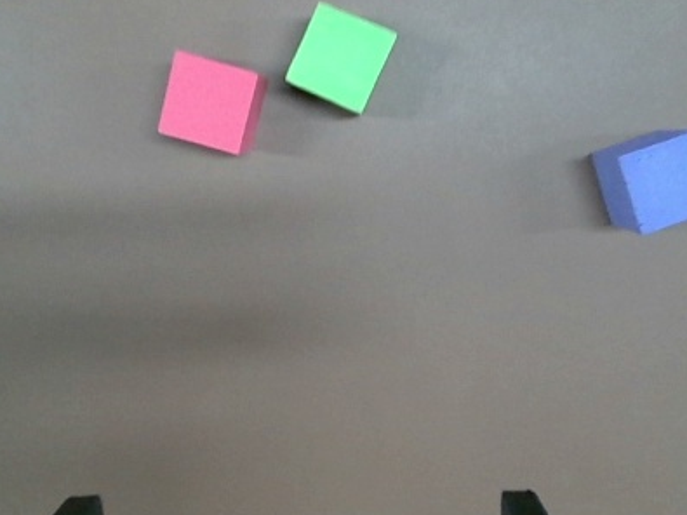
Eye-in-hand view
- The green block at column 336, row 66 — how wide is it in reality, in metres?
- About 0.057 m, judging by the image.
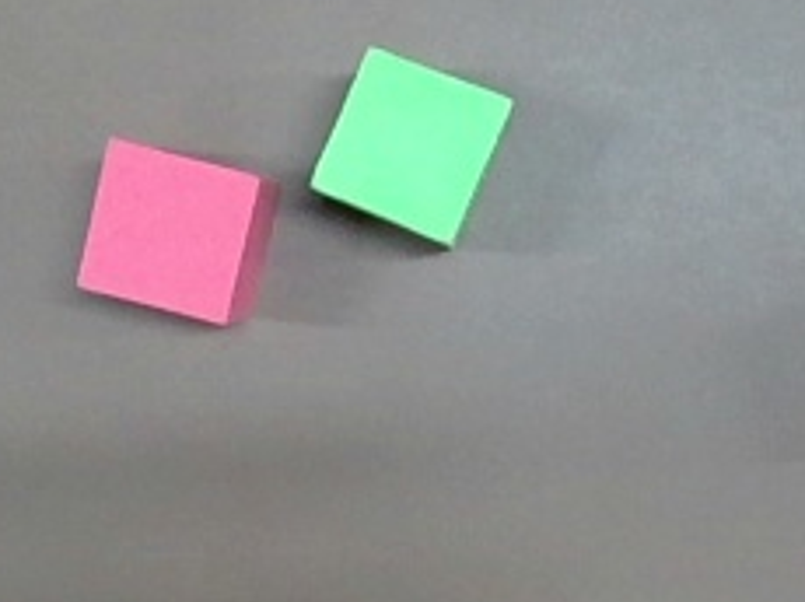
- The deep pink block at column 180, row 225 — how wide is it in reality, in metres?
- About 0.067 m, judging by the image.
